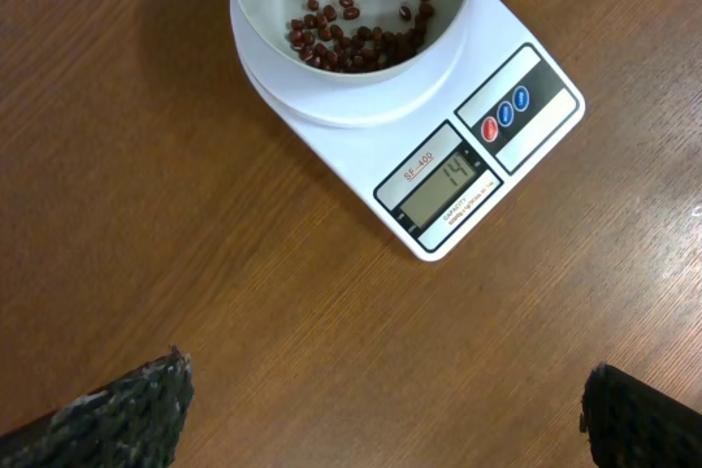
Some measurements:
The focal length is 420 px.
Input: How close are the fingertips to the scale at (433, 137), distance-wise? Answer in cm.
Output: 20.0
